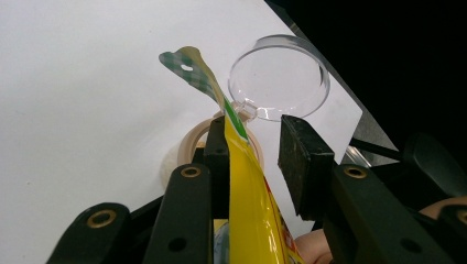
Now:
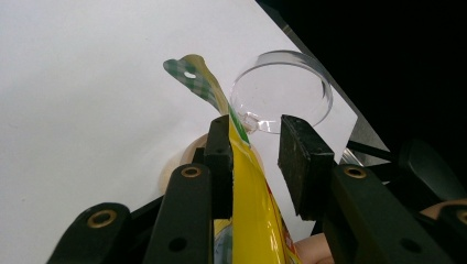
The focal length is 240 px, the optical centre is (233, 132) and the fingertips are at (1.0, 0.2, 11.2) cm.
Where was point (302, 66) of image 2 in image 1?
[299, 50]
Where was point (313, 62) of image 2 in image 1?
[309, 45]
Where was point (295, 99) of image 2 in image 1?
[293, 85]
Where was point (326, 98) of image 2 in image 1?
[324, 84]
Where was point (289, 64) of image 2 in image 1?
[286, 47]
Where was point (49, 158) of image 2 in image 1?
[53, 145]
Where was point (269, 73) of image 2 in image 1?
[266, 56]
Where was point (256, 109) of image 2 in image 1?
[254, 95]
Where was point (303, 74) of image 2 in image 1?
[300, 57]
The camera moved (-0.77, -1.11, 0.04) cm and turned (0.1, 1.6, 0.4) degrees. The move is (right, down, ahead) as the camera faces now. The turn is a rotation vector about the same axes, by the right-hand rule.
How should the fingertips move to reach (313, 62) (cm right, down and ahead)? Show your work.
In image 1: (309, 45)
Lens distortion: small
Corrected for the turn = (309, 45) rotated by (-0.1, -1.6, -0.4) degrees = (301, 46)
Parallax in y = 46 - 62 = -16 px
Pixels from centre = 46 - 132 = -86 px
Depth = (focal length × move down - pixels from centre × move ahead) / parallax = (240 × (-1.11) - (-86) × 0.04) / (-16) = (-266.4 - (-3.44)) / (-16) = -262.96 / (-16) = 16.4 cm
Right of the camera = (x - centre x) × depth / focal length = (313 - 233) × 16.4 / 240 = 5.5 cm
Down from the camera = (y - centre y) × depth / focal length = (62 - 132) × 16.4 / 240 = -4.8 cm
From the fingertips = (right, down, depth) - fingertips = (5.5, -4.8, 16.4) - (1.0, 0.2, 11.2) = (4.5, -5.0, 5.2) cm
Between the fingers? no
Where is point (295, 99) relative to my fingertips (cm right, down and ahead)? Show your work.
In image 1: (293, 85)
Lens distortion: small
Corrected for the turn = (293, 85) rotated by (-0.1, -1.6, -0.4) degrees = (286, 85)
Parallax in y = 85 - 99 = -14 px
Pixels from centre = 85 - 132 = -47 px
Depth = (focal length × move down - pixels from centre × move ahead) / parallax = (240 × (-1.11) - (-47) × 0.04) / (-14) = (-266.4 - (-1.88)) / (-14) = -264.52 / (-14) = 18.9 cm
Right of the camera = (x - centre x) × depth / focal length = (295 - 233) × 18.9 / 240 = 4.9 cm
Down from the camera = (y - centre y) × depth / focal length = (99 - 132) × 18.9 / 240 = -2.6 cm
From the fingertips = (right, down, depth) - fingertips = (4.9, -2.6, 18.9) - (1.0, 0.2, 11.2) = (3.9, -2.8, 7.7) cm
Between the fingers? no
